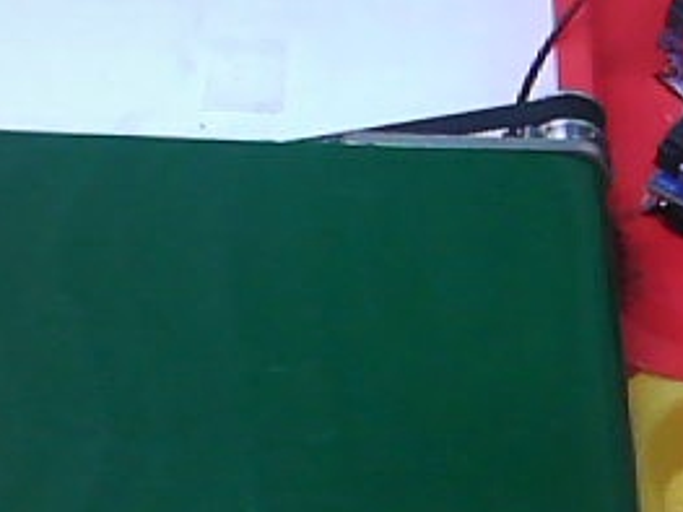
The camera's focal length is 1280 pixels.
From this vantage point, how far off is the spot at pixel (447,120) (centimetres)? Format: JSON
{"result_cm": 39.5}
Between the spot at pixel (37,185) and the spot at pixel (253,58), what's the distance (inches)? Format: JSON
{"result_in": 6.4}
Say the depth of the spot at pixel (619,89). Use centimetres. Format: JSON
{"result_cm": 49.3}
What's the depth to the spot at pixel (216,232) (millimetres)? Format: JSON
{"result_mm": 355}
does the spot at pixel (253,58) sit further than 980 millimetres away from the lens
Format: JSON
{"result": false}
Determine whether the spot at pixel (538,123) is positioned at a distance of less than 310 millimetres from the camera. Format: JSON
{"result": false}
